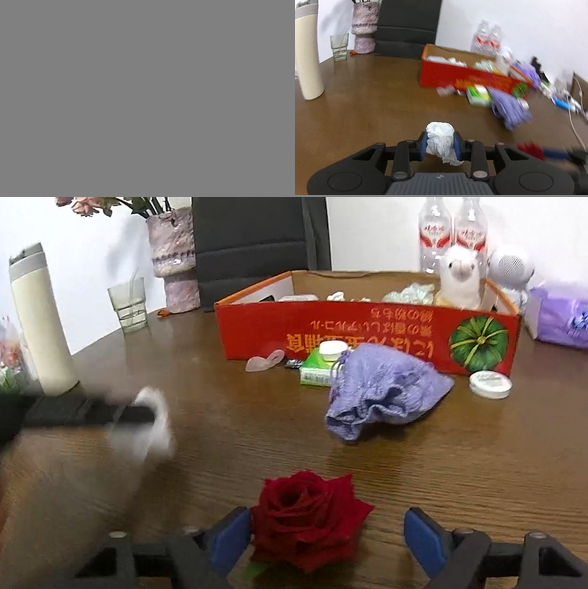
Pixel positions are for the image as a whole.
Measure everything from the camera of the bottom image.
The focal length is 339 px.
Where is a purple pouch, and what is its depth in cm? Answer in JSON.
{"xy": [385, 390], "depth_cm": 20.9}
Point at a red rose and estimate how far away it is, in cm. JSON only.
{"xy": [308, 517], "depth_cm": 12.7}
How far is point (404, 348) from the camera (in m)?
0.319
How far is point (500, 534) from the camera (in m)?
0.163
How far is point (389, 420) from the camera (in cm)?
22.9
